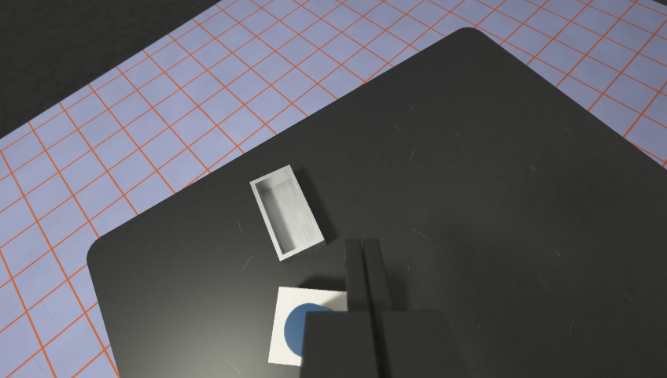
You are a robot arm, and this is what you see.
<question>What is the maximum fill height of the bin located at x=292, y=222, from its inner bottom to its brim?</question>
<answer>16 mm</answer>
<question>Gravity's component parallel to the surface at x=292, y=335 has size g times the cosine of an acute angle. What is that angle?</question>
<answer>90°</answer>
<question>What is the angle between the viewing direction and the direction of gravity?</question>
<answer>24°</answer>
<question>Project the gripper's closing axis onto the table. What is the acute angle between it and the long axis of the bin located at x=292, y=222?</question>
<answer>65°</answer>
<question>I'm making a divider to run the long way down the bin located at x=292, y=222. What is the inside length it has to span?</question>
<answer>61 mm</answer>
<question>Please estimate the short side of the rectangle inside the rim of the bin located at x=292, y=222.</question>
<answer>28 mm</answer>
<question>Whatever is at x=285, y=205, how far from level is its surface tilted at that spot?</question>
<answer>0°</answer>
